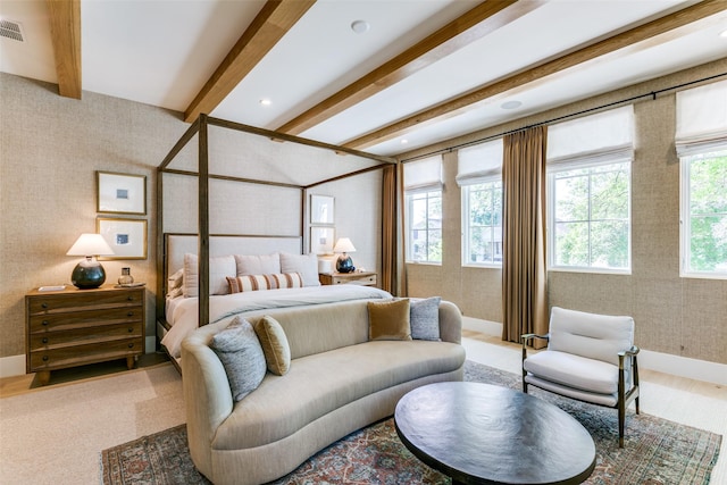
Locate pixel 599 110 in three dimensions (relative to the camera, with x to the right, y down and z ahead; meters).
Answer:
(2.65, -1.48, 3.79)

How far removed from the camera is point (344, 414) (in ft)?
7.16

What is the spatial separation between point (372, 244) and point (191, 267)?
3386mm

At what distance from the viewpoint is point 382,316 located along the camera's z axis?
10.1 ft

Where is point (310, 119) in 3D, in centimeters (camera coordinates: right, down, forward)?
(-65, -151, 416)

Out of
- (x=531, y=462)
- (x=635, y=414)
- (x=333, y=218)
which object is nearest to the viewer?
(x=531, y=462)

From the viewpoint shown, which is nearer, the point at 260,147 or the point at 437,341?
the point at 437,341

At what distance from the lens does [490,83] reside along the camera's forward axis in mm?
3521

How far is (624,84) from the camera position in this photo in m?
3.56

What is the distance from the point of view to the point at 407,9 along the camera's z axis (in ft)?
7.81

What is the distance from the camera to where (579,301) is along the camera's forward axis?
4047mm

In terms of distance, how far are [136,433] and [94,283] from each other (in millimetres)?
1807

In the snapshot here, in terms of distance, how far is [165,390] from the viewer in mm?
2988

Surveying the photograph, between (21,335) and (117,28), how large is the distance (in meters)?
3.13

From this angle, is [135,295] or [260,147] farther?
[260,147]

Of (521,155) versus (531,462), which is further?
(521,155)

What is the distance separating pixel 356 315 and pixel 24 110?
3.91 m

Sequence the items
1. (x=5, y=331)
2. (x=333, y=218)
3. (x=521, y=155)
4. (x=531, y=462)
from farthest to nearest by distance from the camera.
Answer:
(x=333, y=218) → (x=521, y=155) → (x=5, y=331) → (x=531, y=462)

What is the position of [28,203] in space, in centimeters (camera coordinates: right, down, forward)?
(-338, -39, 340)

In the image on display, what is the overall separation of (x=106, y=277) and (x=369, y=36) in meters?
3.69

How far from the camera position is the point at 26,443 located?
219cm

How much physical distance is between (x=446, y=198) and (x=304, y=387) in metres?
4.16

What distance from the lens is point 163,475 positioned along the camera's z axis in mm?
1874
